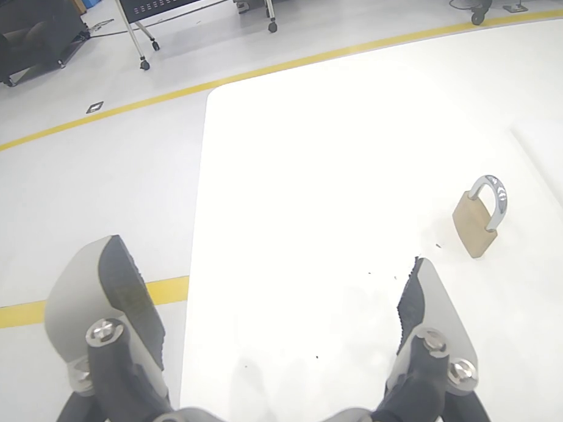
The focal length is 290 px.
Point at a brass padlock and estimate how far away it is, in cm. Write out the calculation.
Location: (476, 227)
Endpoints: (458, 203), (497, 224)
Span in the image = sqrt((497 - 458)^2 + (224 - 203)^2) = 44 px
True span: about 3.4 cm
Depth = focal length * true span / span in the image = 290 * 3.4 / 44 = 22.4 cm
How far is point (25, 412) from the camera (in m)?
0.897
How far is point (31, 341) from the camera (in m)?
1.046
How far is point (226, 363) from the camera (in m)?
0.224
